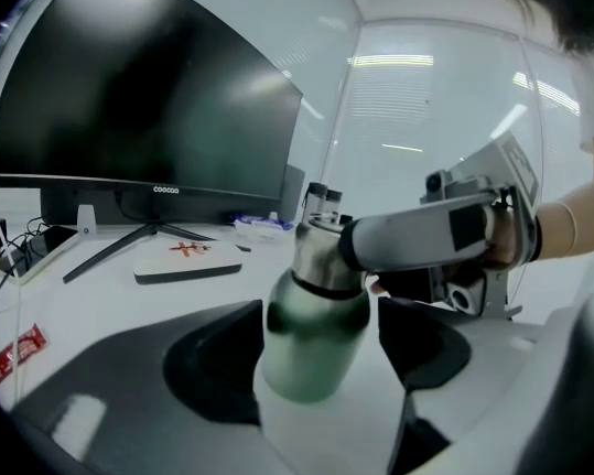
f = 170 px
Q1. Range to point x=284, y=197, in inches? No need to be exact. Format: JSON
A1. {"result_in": 26}

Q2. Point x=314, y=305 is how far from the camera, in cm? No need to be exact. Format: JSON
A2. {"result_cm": 7}

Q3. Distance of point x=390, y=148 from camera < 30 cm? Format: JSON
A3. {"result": false}

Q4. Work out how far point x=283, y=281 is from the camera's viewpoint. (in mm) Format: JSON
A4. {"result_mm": 82}

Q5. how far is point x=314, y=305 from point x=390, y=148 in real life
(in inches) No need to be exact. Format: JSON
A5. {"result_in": 35}

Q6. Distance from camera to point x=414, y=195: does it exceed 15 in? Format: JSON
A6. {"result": true}

